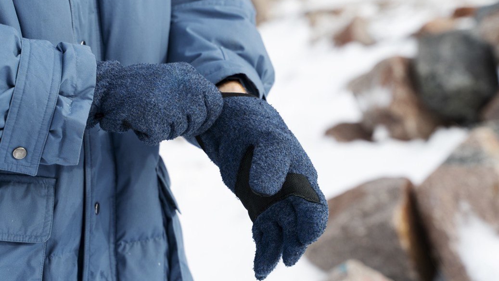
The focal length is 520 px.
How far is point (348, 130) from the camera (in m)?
3.91
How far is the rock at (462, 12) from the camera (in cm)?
541.4
